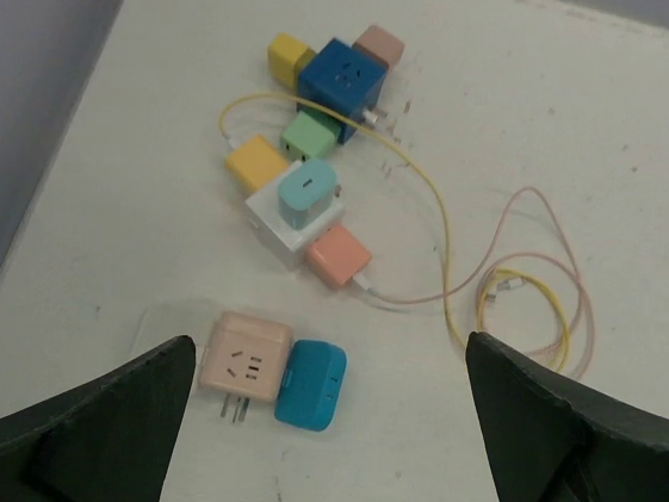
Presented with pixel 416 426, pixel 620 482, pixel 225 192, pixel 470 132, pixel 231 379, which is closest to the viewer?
pixel 620 482

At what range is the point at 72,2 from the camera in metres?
0.463

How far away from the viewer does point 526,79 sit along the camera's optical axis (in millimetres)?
507

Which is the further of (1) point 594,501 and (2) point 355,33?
(2) point 355,33

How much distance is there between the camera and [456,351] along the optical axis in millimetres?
409

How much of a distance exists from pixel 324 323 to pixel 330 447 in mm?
102

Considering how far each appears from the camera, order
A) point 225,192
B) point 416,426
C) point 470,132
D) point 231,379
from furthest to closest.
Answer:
point 470,132, point 225,192, point 416,426, point 231,379

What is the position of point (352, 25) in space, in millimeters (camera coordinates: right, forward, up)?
(20, 506, 244)

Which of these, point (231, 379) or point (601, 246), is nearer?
point (231, 379)

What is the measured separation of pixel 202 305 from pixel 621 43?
55.8 cm

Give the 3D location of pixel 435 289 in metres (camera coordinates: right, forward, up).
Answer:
(0.094, 0.425, -0.035)

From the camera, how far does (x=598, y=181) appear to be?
1.561ft

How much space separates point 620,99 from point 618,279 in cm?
21.6

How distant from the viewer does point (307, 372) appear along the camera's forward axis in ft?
1.135

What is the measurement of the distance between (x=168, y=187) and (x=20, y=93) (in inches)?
5.85

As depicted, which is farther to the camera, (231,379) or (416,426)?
(416,426)

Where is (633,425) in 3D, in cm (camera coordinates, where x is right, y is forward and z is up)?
(4.9, 7.3, -2.9)

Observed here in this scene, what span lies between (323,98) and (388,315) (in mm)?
201

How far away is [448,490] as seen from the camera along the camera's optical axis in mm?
373

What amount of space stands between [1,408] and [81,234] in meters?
0.149

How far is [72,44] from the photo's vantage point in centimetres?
46.4

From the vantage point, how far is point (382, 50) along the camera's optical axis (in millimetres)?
439

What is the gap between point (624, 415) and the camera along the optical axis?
79 mm
